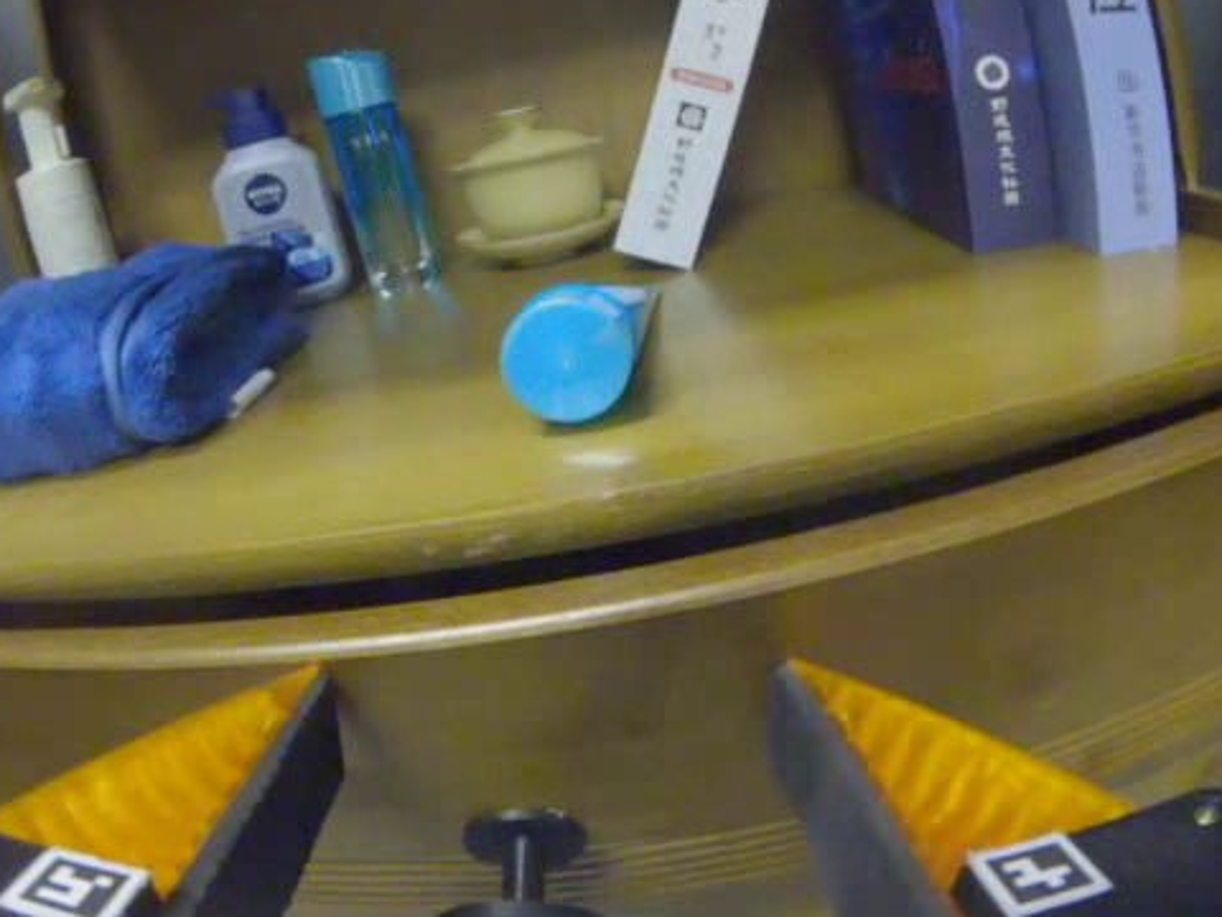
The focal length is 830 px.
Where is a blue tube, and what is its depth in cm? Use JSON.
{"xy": [576, 350], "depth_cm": 18.7}
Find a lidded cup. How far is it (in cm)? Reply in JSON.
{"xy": [535, 179], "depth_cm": 38.2}
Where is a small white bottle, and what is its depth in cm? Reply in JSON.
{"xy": [268, 189], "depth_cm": 41.5}
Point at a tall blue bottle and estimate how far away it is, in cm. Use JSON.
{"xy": [380, 171], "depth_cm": 40.1}
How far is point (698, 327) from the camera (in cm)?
25.3
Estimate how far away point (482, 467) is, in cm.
18.8
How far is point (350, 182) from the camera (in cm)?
40.3
